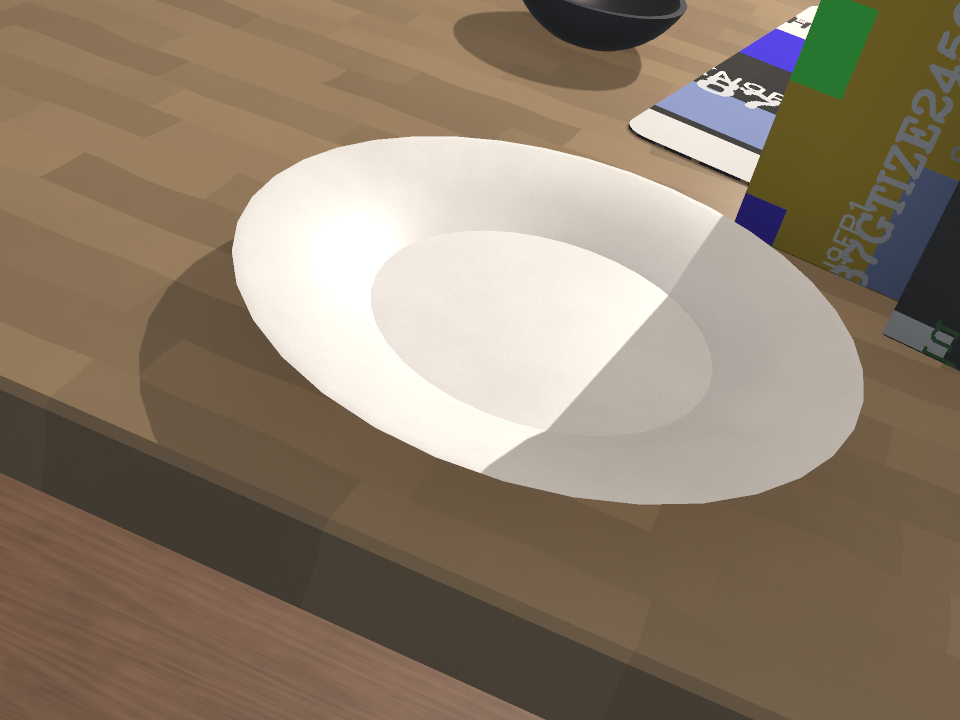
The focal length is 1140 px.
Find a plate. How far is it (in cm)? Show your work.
Position in the image: (548, 320)
Endpoints: (238, 221), (857, 419)
Size in the image = √((857 - 238)² + (419 - 221)²) = 650 px
Actual size ≈ 16.1 cm
Depth = focal length × actual size / size in the image = 1140 × 16.1 / 650 = 28.2 cm
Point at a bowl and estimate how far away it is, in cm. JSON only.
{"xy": [606, 24], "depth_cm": 47.7}
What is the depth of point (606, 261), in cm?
34.1
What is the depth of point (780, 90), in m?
0.510
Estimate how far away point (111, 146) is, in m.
0.341
